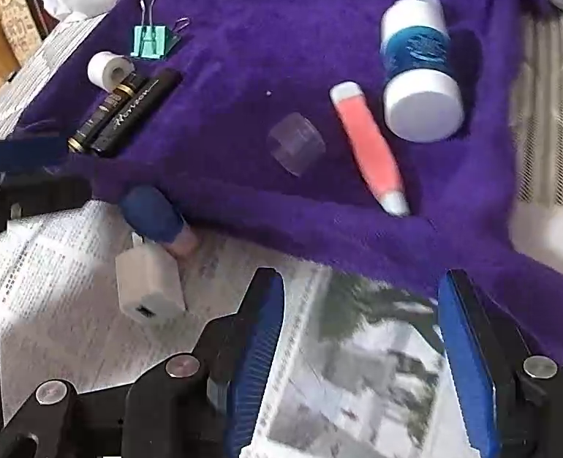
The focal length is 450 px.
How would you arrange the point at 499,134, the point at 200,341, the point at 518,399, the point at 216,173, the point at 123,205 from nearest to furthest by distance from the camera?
the point at 518,399 → the point at 200,341 → the point at 499,134 → the point at 123,205 → the point at 216,173

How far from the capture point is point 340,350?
7.06 inches

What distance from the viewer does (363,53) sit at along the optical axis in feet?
0.838

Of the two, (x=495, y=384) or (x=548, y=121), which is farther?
(x=548, y=121)

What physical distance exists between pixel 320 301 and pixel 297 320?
0.042 ft

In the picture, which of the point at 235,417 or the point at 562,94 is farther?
the point at 562,94

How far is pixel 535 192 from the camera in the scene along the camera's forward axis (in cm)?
17.9

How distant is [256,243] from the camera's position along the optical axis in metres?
0.219

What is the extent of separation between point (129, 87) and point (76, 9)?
0.761 ft

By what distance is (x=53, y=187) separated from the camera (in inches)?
7.15

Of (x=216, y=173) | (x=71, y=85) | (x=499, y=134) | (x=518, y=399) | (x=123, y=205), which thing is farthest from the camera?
(x=71, y=85)

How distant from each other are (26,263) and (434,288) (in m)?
0.261

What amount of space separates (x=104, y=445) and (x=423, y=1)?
26.4 cm

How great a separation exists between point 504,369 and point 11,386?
0.270 meters

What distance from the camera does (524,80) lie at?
0.211 m

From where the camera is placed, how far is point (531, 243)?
6.55 inches

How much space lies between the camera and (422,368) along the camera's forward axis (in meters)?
0.163

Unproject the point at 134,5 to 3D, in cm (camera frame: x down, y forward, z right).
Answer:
(-19.5, 36.0, -14.3)

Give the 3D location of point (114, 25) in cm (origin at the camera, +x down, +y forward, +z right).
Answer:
(-17.1, 35.1, -15.5)

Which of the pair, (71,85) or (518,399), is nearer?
(518,399)

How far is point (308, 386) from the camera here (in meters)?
0.176

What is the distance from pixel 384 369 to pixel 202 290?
0.095m

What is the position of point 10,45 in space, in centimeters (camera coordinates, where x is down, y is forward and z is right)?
(-35.7, 78.3, -60.2)
